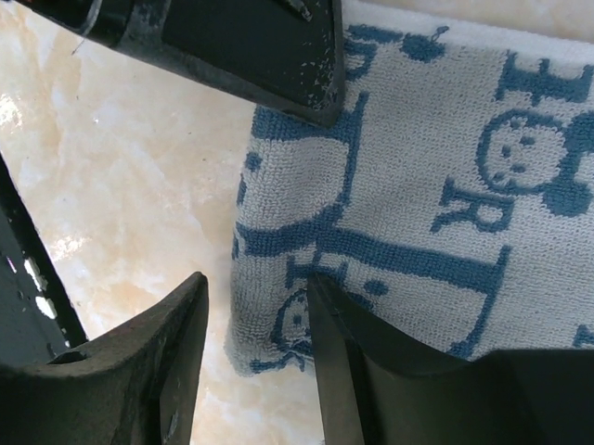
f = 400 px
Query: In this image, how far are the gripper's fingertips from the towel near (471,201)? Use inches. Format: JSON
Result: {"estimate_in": 3.0}
